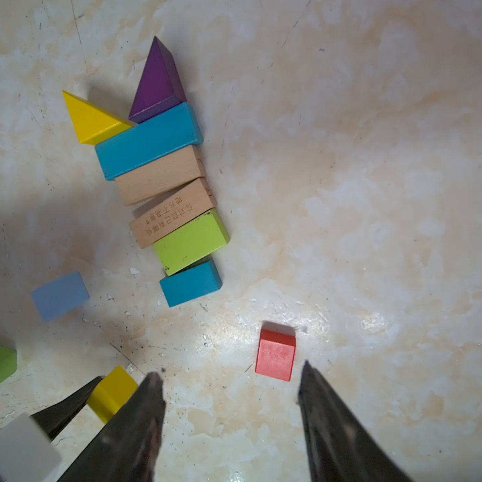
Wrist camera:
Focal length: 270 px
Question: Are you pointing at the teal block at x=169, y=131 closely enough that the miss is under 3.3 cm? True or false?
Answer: false

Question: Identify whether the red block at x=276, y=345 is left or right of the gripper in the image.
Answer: right

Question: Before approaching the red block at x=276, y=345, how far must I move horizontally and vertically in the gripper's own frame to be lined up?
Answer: 3.5 cm right, then 8.9 cm down

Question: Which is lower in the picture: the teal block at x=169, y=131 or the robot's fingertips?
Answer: the robot's fingertips

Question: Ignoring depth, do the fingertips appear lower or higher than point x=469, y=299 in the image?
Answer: lower

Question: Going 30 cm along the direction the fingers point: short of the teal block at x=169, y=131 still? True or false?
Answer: false

